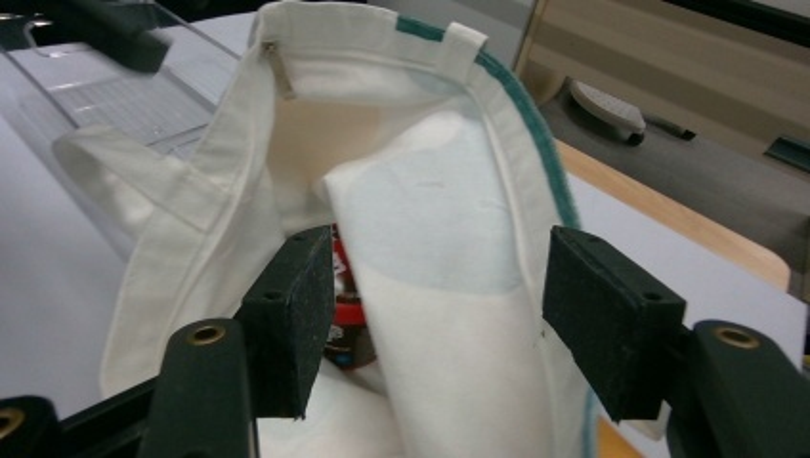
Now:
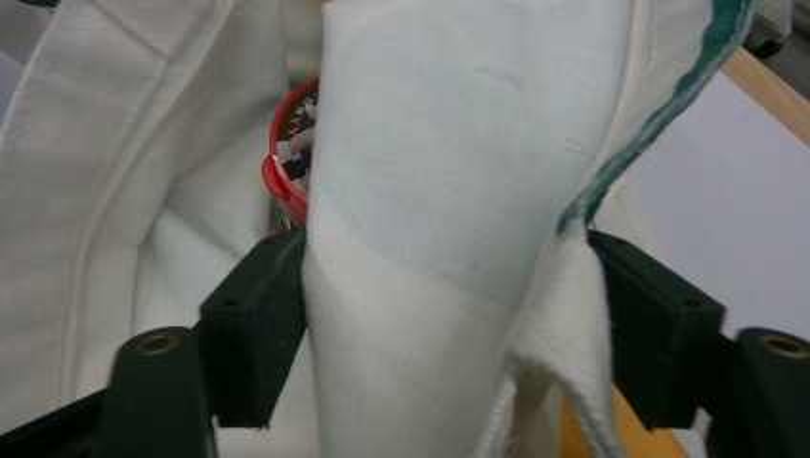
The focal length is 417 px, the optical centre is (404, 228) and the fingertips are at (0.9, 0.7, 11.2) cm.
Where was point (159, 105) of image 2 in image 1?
[200, 260]
